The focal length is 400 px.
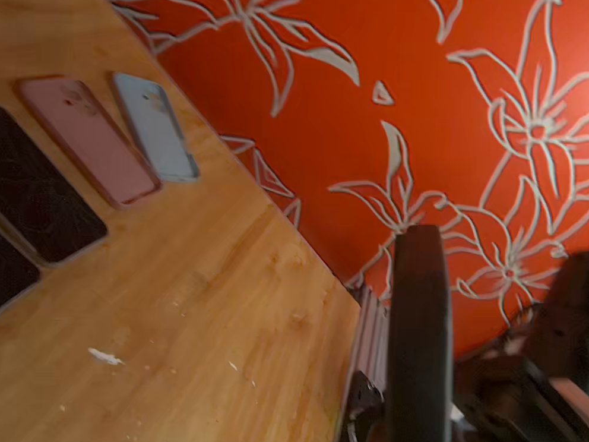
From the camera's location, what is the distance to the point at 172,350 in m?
0.473

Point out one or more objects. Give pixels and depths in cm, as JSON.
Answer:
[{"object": "phone", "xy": [91, 140], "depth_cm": 52.7}]

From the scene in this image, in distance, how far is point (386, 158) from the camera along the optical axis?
0.733m

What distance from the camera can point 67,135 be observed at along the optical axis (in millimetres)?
506

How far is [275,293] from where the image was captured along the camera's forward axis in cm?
63.6

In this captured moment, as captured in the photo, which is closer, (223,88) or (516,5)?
(516,5)

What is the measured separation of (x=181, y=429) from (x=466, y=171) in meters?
0.567

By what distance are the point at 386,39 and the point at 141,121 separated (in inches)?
15.01

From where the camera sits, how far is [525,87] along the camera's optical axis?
601 millimetres

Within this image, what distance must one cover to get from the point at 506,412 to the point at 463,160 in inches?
24.12

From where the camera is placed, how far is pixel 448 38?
0.611 meters

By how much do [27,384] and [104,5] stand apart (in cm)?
50.9

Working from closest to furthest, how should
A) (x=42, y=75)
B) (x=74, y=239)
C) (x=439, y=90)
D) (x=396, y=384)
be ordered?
(x=396, y=384), (x=74, y=239), (x=42, y=75), (x=439, y=90)

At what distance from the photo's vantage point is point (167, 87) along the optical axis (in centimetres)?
68.6

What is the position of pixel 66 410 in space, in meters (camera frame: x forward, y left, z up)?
(0.384, 0.172, -0.141)

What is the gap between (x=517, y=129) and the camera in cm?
63.3

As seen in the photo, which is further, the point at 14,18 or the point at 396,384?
the point at 14,18

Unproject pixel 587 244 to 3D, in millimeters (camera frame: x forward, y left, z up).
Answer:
(677, -580, -45)
